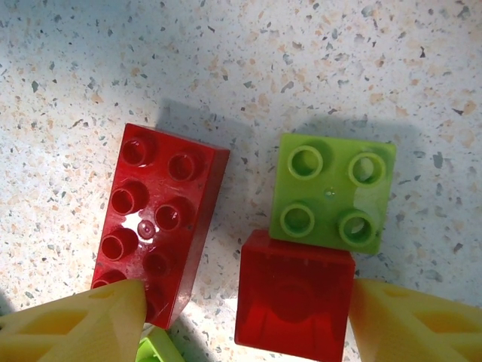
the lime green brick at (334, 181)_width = 31 millimetres
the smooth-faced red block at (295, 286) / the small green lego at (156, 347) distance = 59 millimetres
